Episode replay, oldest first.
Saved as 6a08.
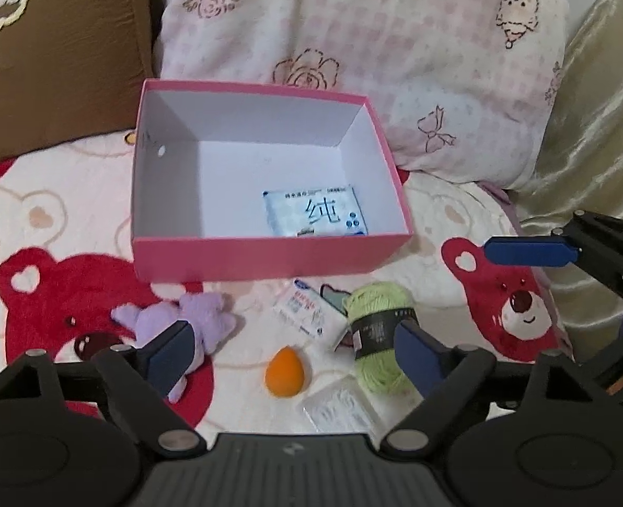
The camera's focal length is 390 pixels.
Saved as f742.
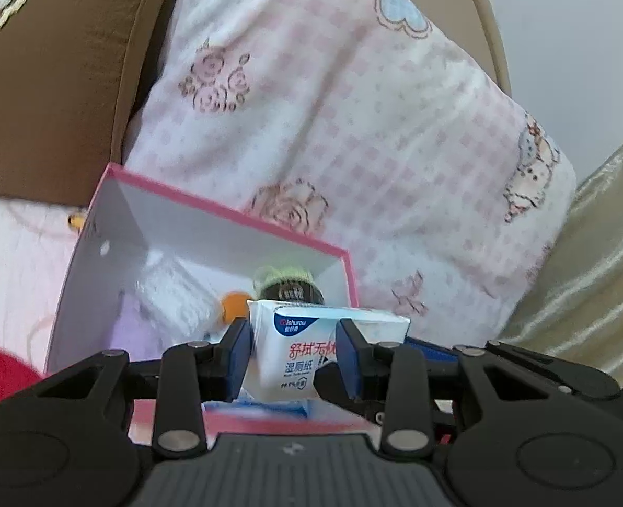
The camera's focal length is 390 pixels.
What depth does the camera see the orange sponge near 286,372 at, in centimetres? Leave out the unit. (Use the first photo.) 38.9
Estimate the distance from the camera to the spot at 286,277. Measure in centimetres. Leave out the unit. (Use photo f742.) 44.6
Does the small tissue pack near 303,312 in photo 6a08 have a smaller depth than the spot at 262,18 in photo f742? No.
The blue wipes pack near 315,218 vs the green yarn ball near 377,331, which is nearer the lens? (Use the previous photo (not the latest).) green yarn ball
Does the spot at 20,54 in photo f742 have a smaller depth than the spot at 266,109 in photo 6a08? Yes.
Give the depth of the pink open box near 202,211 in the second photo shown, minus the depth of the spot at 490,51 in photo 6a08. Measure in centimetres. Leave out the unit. -12.0
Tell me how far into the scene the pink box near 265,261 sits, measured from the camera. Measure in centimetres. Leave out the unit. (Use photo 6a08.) 39.9
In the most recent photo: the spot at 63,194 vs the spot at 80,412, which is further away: spot at 63,194
